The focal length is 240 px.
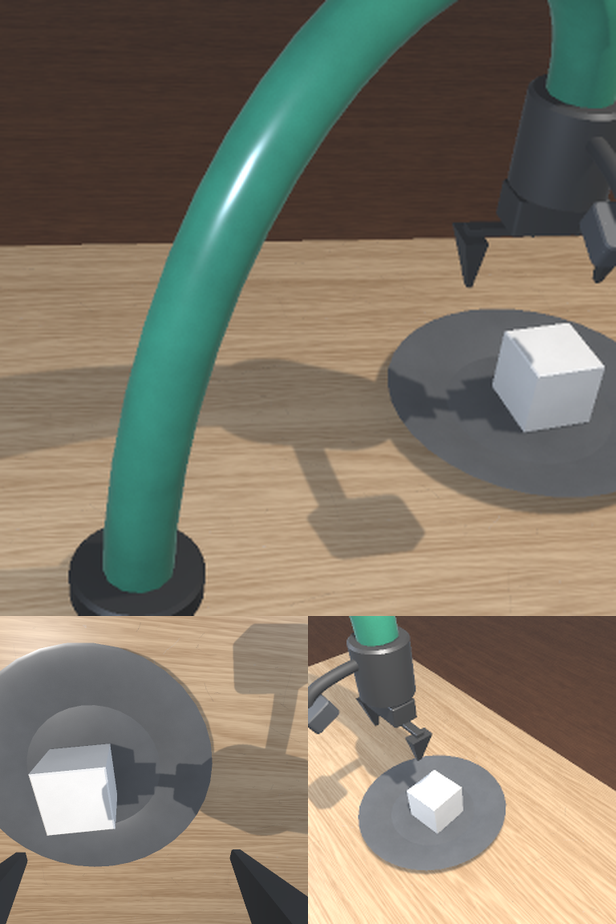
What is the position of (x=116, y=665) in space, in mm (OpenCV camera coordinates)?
(-31, -86, 198)

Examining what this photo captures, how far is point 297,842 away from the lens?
1.063 feet

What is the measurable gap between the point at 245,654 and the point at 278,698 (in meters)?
0.06

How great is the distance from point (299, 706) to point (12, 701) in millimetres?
269

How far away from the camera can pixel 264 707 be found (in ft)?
0.80

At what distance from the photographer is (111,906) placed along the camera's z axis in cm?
34.1

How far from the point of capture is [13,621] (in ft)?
0.62

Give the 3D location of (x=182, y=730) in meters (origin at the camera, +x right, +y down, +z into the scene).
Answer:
(0.027, -0.037, 0.230)

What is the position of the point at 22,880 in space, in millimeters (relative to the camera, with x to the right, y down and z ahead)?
(-171, 144, 304)

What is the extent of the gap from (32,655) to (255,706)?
0.670ft

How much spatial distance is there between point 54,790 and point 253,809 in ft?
0.74

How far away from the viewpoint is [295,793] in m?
0.29

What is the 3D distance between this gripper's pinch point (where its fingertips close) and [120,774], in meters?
0.14

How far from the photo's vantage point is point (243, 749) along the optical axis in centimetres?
25.9

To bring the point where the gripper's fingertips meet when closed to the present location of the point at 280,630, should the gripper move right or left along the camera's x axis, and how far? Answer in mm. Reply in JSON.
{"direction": "right", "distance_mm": 121}

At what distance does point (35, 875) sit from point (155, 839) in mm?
165

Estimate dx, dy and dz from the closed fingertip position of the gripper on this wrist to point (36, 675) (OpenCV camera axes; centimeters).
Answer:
(-8.6, -11.9, 7.9)

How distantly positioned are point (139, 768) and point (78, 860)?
5.25 inches

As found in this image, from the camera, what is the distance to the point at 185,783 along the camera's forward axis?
0.837 ft

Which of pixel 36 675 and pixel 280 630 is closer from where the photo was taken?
pixel 36 675

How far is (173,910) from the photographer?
0.36 meters

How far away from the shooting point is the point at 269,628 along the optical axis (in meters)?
0.21
